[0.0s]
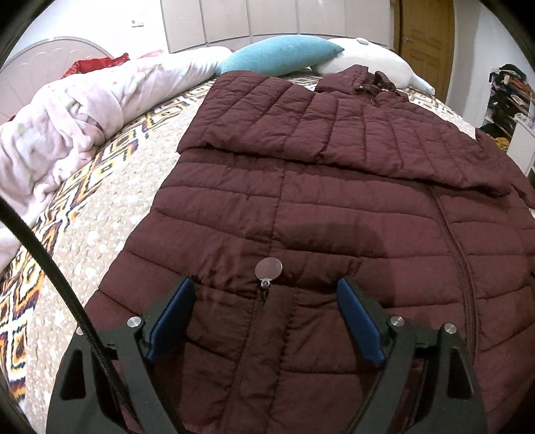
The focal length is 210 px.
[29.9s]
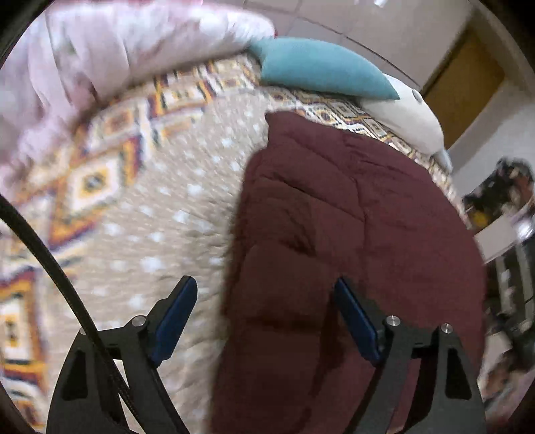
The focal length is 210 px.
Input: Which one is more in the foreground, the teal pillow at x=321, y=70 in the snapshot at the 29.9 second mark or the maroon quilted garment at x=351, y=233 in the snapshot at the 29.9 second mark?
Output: the maroon quilted garment
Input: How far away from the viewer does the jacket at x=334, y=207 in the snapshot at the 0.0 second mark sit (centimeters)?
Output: 13.9 cm
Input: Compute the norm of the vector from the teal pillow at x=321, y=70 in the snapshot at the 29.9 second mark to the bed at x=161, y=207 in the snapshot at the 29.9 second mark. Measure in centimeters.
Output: 49.3 cm
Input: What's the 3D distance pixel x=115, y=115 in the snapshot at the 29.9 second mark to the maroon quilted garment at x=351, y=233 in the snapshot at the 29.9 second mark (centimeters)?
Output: 39.9 cm
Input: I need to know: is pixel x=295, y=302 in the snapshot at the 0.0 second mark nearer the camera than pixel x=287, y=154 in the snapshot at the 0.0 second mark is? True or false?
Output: true
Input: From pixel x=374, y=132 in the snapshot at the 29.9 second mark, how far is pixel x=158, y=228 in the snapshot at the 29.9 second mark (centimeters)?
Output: 59.0 cm
